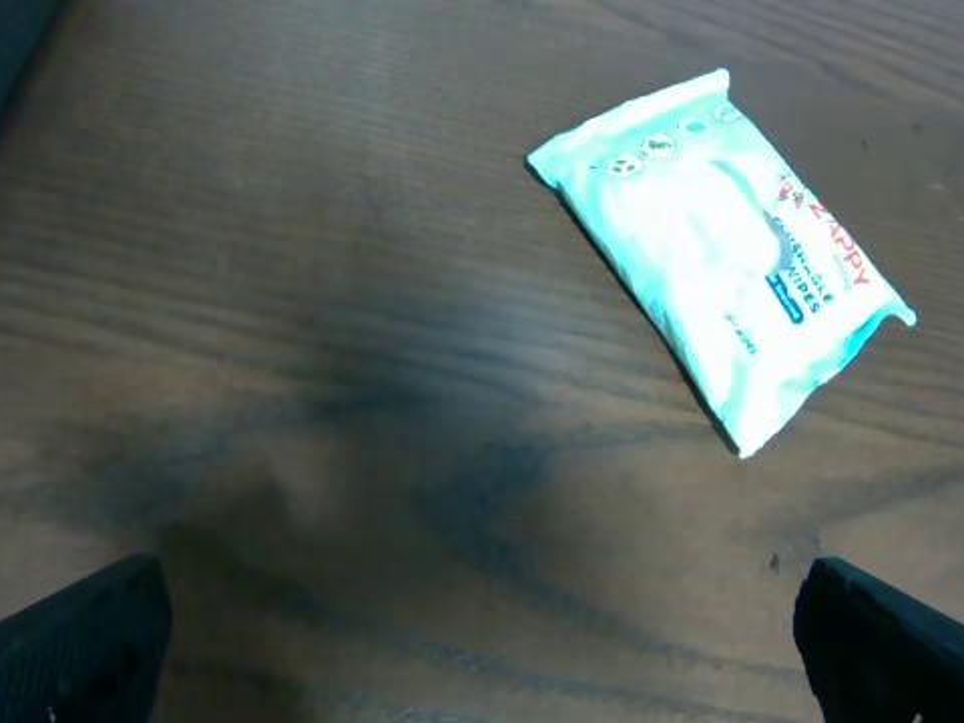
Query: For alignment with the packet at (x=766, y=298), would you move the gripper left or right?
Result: right
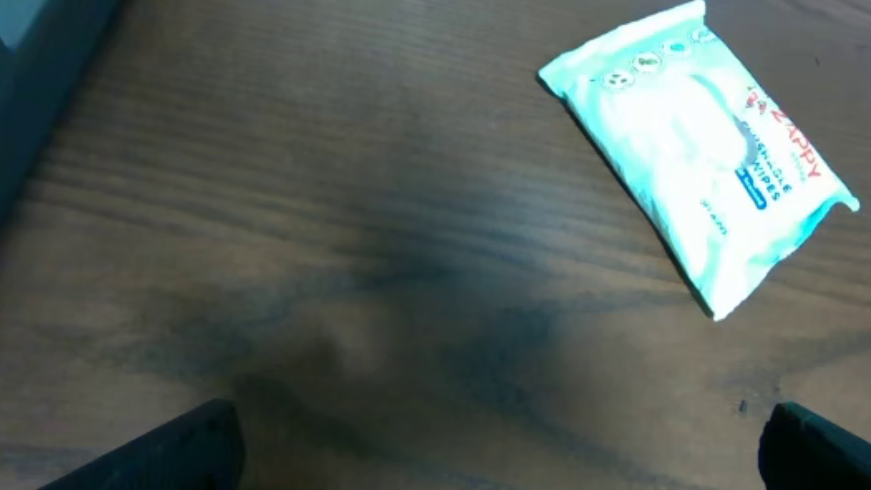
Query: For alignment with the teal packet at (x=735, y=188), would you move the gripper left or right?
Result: right
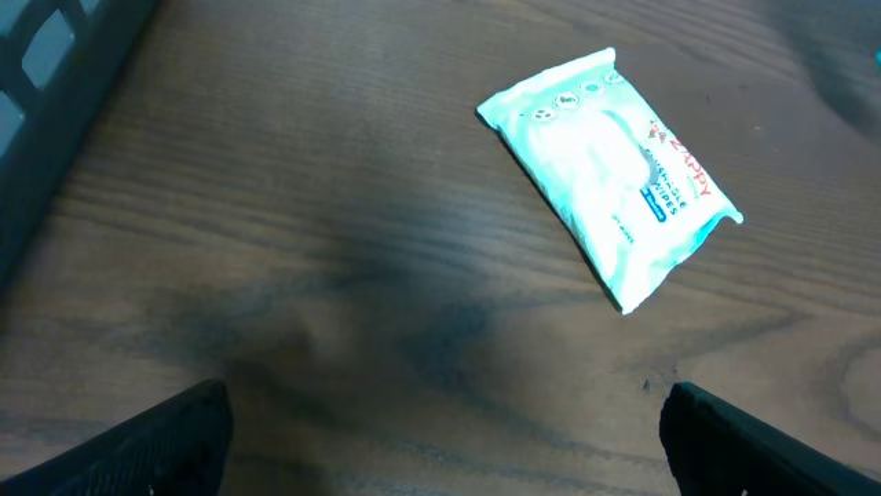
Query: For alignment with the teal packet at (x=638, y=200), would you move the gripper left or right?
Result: right
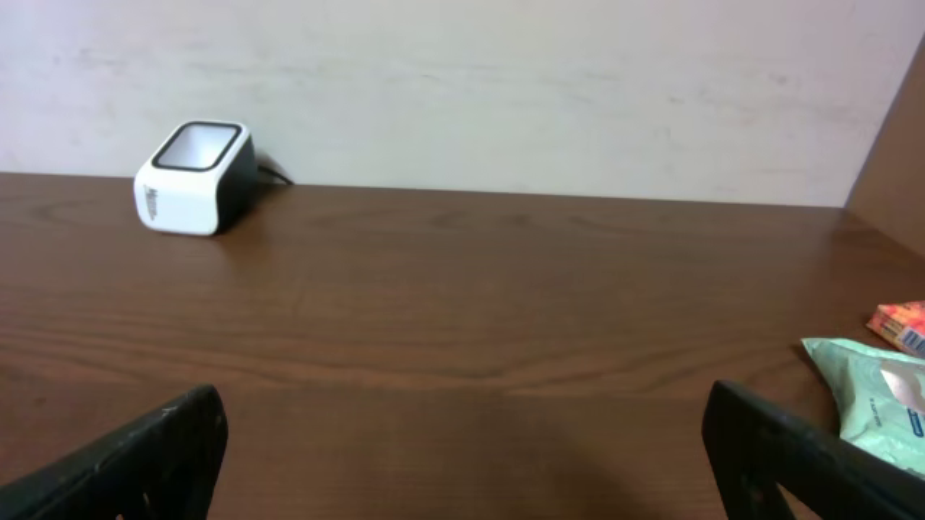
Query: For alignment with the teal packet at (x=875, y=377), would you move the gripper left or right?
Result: right
